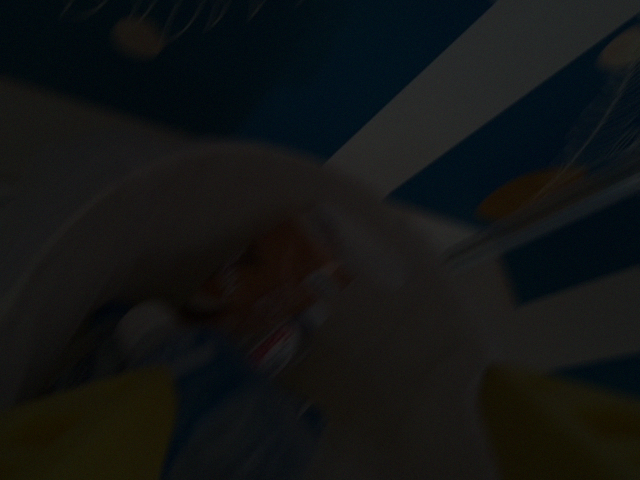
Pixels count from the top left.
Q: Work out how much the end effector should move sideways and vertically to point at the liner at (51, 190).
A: 0.105 meters left, 0.024 meters up
